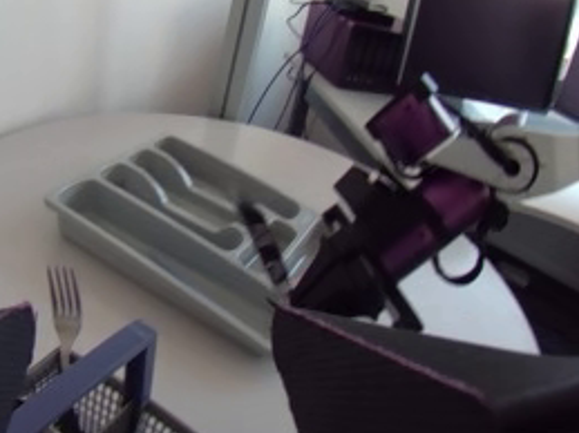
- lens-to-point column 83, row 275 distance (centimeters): 58
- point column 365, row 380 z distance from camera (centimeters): 7
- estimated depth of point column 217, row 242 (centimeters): 69
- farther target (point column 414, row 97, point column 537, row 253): point column 537, row 253
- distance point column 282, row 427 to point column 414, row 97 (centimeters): 34
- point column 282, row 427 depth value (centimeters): 50
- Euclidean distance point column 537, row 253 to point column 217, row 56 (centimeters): 174
